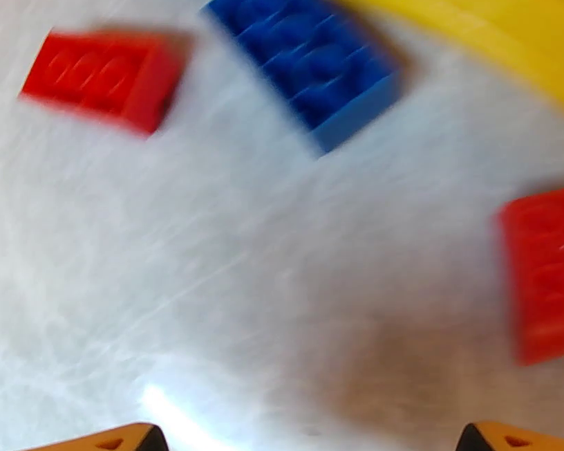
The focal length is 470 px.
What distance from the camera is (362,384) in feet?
0.44

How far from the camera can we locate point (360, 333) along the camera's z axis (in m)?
0.14

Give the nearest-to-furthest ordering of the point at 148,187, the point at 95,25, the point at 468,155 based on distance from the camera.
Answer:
the point at 468,155, the point at 148,187, the point at 95,25

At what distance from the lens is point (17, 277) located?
179mm

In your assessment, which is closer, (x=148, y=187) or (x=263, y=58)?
(x=263, y=58)

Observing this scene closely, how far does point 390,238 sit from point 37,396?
0.516 ft

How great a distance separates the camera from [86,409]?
0.16m

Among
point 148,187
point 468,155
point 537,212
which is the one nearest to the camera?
point 537,212

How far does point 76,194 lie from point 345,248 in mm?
110

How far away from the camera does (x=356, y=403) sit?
0.13 m

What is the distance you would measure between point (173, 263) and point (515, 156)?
11.9 centimetres

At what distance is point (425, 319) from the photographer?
132mm

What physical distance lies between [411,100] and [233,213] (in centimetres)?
6.9

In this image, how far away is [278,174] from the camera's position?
15.2 cm

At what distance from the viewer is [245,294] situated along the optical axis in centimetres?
14.9

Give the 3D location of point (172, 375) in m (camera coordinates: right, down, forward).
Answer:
(-0.038, 0.052, 0.152)

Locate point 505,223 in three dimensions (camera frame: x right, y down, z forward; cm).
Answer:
(6.4, 0.0, 12.3)

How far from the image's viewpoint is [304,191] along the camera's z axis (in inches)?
5.86

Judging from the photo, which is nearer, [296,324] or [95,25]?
[296,324]

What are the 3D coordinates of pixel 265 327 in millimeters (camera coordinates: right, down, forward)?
(-5, 32, 146)

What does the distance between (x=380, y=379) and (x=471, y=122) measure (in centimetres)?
8.5

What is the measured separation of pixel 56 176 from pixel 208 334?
9.6cm

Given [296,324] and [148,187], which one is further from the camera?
[148,187]
